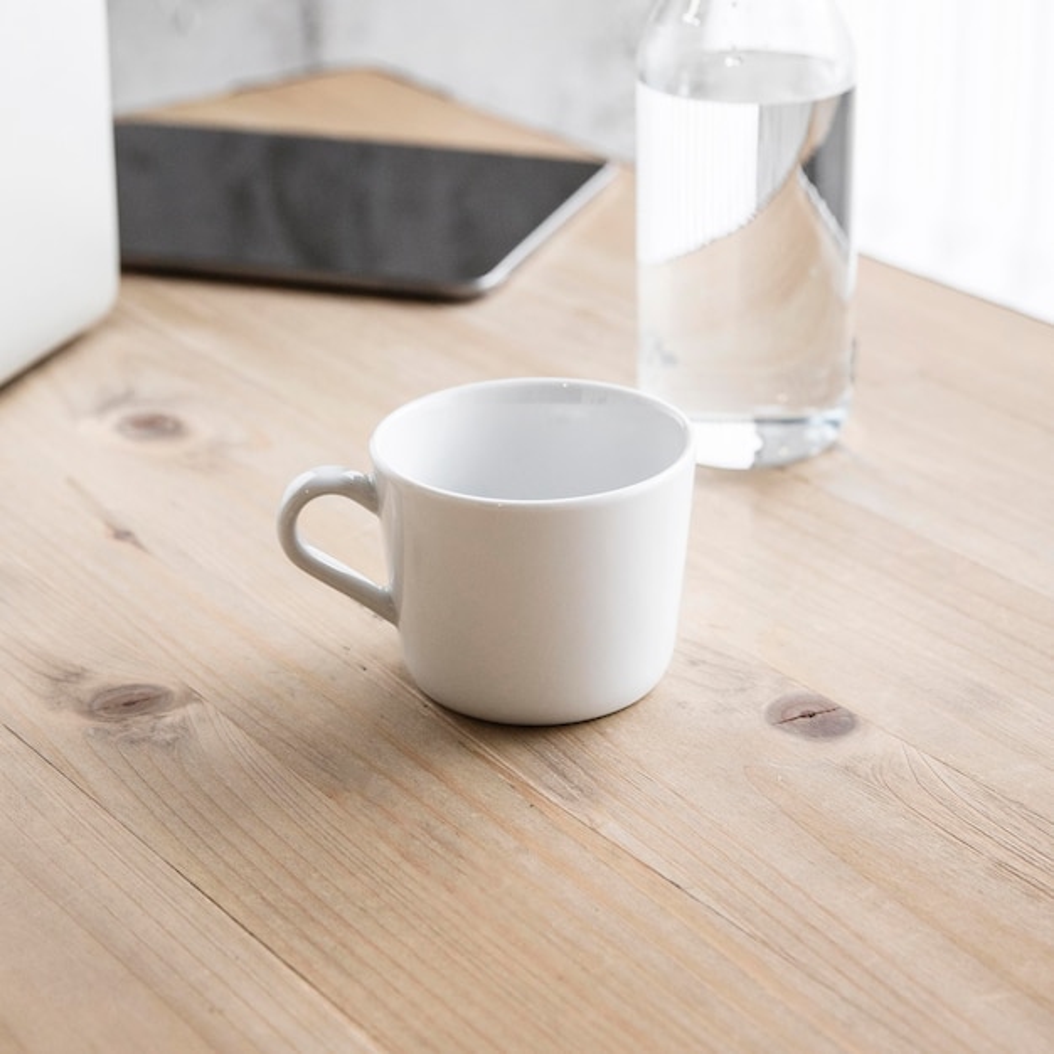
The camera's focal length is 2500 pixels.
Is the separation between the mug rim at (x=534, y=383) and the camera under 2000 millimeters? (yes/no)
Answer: yes
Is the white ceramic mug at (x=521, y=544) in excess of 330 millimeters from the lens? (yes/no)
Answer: yes
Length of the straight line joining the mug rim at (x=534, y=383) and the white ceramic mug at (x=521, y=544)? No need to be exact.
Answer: 76 millimeters
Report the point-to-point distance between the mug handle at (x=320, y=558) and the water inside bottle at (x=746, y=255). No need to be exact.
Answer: 184 millimeters
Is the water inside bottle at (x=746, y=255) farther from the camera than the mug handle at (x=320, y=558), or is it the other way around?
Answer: the water inside bottle
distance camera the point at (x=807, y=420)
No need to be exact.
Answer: 787 millimeters
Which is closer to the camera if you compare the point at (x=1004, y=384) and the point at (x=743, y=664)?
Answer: the point at (x=743, y=664)
